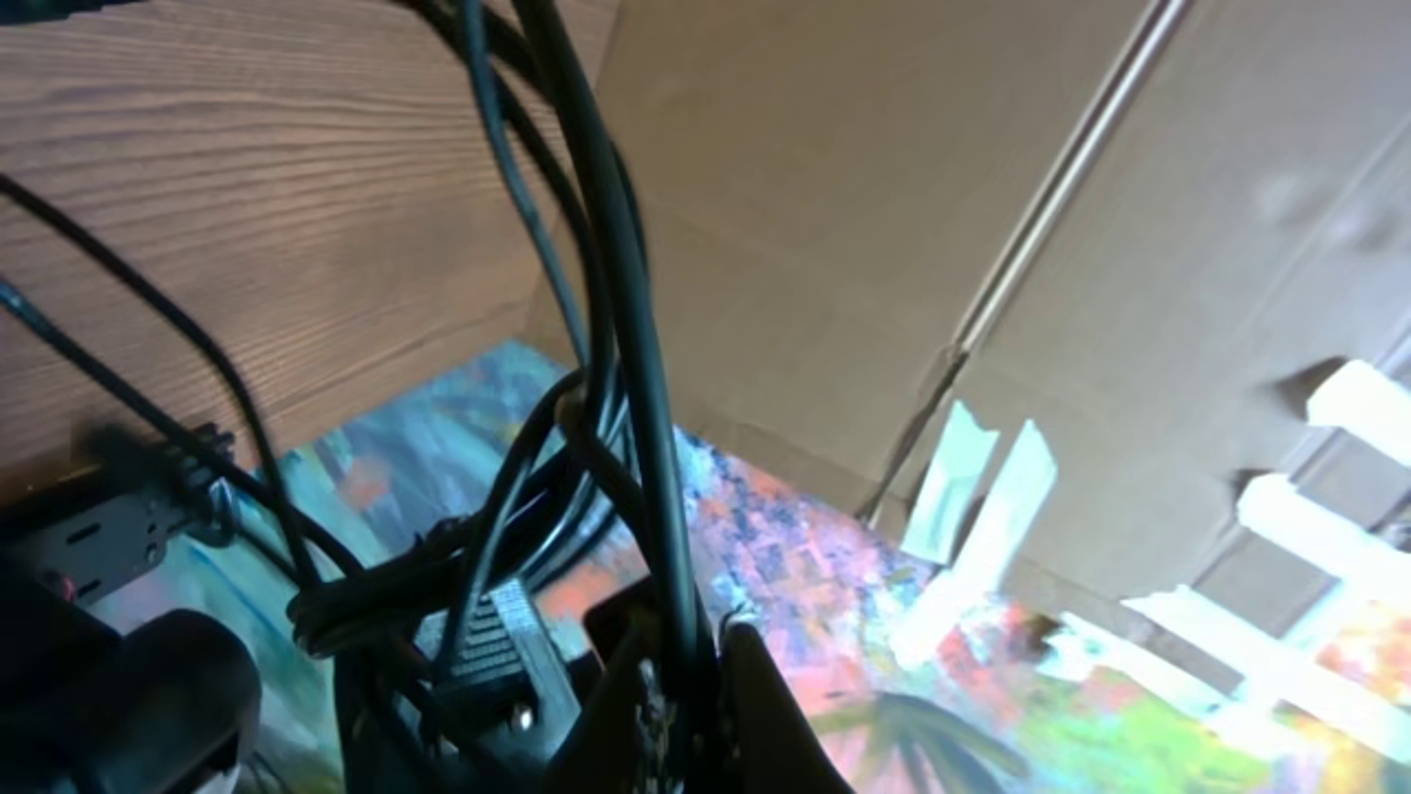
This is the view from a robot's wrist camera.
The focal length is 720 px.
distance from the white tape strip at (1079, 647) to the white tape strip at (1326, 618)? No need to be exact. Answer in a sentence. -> Taking depth into account, the white tape strip at (1079, 647) and the white tape strip at (1326, 618) are 218 millimeters apart.
